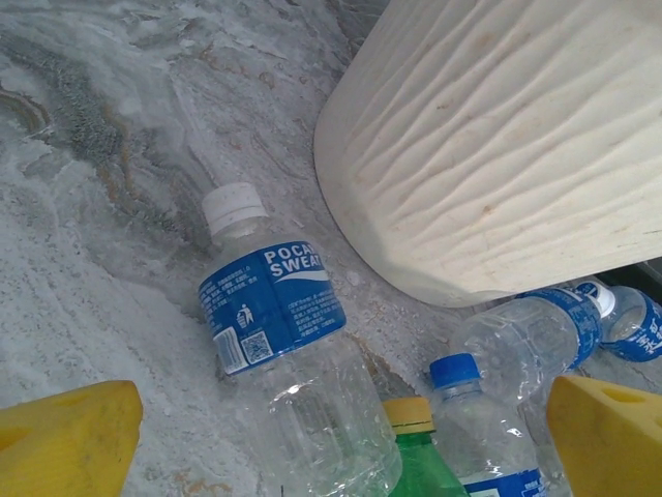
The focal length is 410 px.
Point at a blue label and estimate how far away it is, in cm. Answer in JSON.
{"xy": [270, 302], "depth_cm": 17.6}
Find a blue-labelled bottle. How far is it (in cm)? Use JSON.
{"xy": [321, 437], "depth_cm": 16.9}
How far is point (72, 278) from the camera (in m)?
0.193
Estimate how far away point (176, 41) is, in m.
0.281
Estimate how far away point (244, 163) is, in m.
0.271
